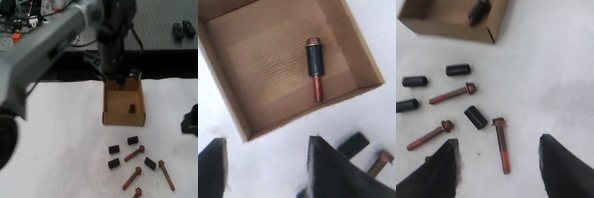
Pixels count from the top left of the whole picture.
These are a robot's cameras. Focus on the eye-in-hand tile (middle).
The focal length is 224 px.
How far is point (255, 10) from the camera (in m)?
0.275
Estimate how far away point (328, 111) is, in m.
0.269
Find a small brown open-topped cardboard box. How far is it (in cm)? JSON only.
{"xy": [265, 71], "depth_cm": 27.1}
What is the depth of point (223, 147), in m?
0.105
